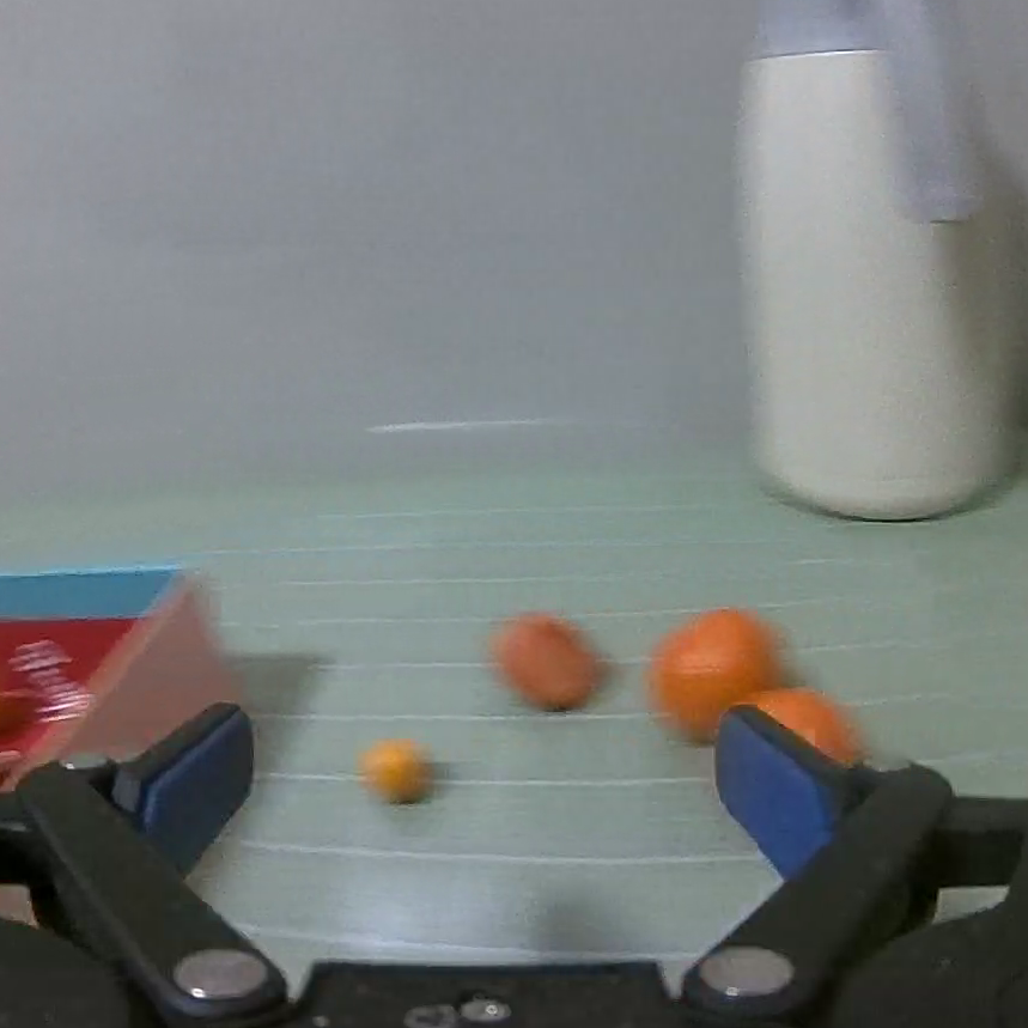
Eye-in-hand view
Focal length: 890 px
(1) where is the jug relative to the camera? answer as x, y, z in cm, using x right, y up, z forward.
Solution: [15.6, 11.2, 32.9]
